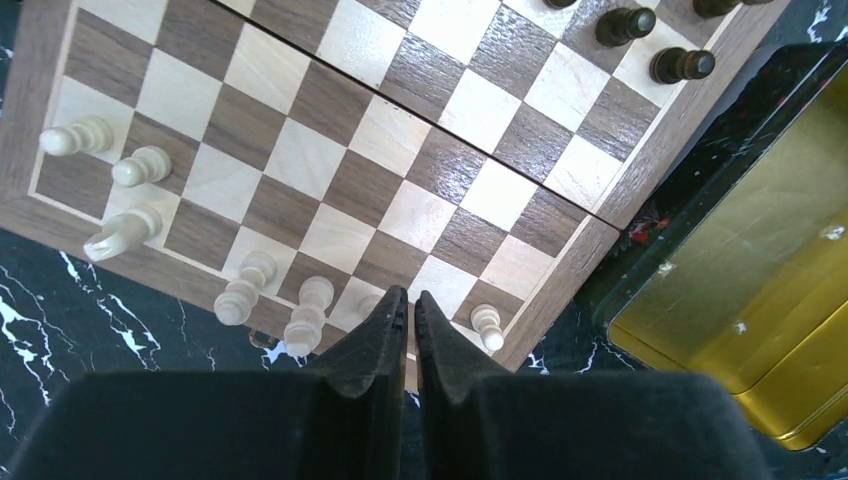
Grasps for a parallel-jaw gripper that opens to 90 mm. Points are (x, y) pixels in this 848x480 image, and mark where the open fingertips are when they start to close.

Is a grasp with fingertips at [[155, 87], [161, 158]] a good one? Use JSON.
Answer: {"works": false, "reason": "finger_hits_object"}

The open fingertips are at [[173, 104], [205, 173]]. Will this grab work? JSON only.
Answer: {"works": false, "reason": "misses"}

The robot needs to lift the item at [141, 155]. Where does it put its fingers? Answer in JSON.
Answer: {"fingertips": [[135, 129], [168, 196]]}

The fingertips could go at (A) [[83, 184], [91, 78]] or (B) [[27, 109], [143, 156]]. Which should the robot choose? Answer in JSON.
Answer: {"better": "A", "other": "blocked"}

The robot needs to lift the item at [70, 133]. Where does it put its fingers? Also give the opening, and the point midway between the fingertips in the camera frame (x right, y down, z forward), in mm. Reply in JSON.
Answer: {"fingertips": [[57, 163], [120, 104]], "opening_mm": 42, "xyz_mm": [-145, -49, 189]}

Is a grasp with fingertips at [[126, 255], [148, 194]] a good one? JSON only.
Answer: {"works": true}

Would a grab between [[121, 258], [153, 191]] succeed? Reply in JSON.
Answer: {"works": true}

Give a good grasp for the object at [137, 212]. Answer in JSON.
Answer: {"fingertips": [[128, 261], [146, 186]]}

